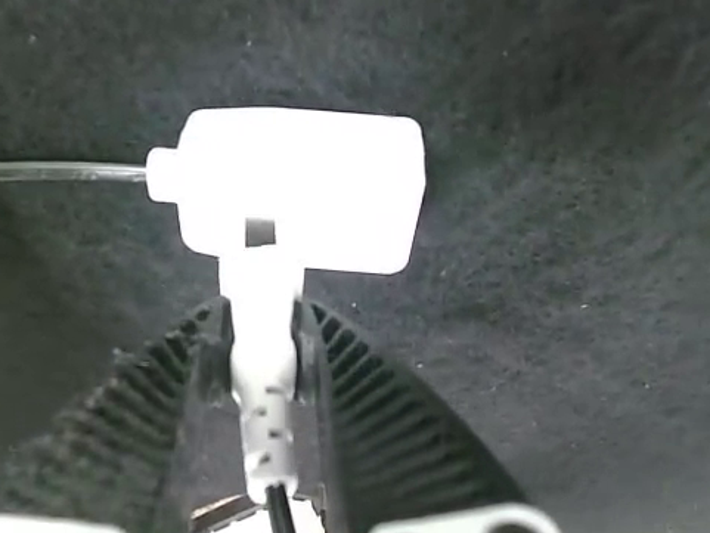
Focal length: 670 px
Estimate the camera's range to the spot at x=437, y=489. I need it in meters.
0.088 meters.
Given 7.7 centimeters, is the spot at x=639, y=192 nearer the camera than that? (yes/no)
No.
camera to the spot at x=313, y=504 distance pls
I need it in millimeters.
261 millimeters.
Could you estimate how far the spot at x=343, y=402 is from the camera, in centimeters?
10.4 centimeters.
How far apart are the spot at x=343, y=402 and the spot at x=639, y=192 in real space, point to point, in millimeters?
91 millimeters.
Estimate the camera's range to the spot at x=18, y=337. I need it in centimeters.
18.5 centimeters.
